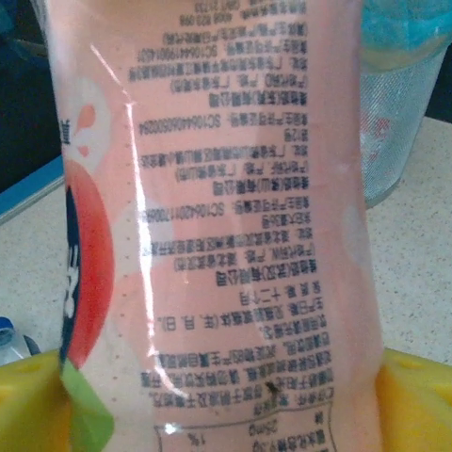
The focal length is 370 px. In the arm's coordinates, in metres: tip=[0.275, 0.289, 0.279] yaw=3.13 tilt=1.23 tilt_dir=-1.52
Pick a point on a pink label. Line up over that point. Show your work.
Pink label: pixel (219, 235)
Going straight down, the gripper lands at: (216, 366)
Error right in the picture ≈ 0.009 m
Error up in the picture ≈ 0.002 m
Picture right, in the arm's axes = (cos(yaw), sin(yaw)) = (cos(3.13), sin(3.13)) = (-1.000, 0.012)
Picture up, in the arm's axes = (-sin(yaw), cos(yaw)) = (-0.012, -1.000)
Move = error right · picture right + error up · picture up = 0.009 · (-1.000, 0.012) + 0.002 · (-0.012, -1.000) = (-0.009, -0.002) m
Goal = tip + move = (0.275, 0.289) + (-0.009, -0.002) = (0.266, 0.287) m
Distance to move = √((-0.009)² + (-0.002)²) = 0.009 m
Lined up before moving (within 0.02 m)? 0.009 < 0.02, so yes
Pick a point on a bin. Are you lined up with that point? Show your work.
Bin: pixel (398, 113)
Going straight down, the gripper lands at: (216, 366)
Error right in the picture ≈ 0.163 m
Error up in the picture ≈ 0.293 m
Picture right, in the arm's axes = (cos(yaw), sin(yaw)) = (cos(3.13), sin(3.13)) = (-1.000, 0.012)
Picture up, in the arm's axes = (-sin(yaw), cos(yaw)) = (-0.012, -1.000)
Move = error right · picture right + error up · picture up = 0.163 · (-1.000, 0.012) + 0.293 · (-0.012, -1.000) = (-0.167, -0.291) m
Goal = tip + move = (0.275, 0.289) + (-0.167, -0.291) = (0.108, -0.002) m
Distance to move = √((-0.167)² + (-0.291)²) = 0.336 m
Lined up (within 0.02 m)? 0.336 ≥ 0.02, so no
